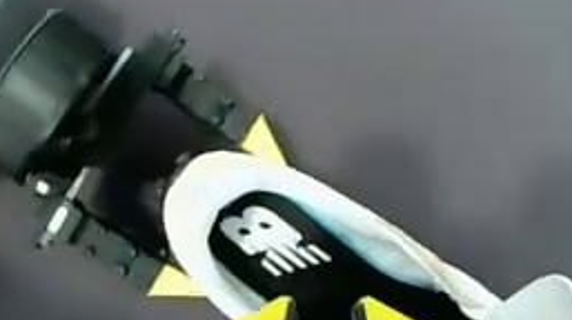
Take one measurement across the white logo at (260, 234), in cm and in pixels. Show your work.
Real size ≈ 4.9 cm
Endpoints: (236, 216), (305, 268)
Size in pixels = √((305 − 236)² + (268 − 216)²) = 86 px
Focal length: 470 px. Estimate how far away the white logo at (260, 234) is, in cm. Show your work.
Depth = focal length × real size ÷ size in pixels = 470 × 4.9 ÷ 86 = 26.8 cm
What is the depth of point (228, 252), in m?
0.25
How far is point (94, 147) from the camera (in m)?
0.20
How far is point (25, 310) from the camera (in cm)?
24.6
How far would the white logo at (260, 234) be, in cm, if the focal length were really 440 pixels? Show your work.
Depth = focal length × real size ÷ size in pixels = 440 × 4.9 ÷ 86 = 25.1 cm
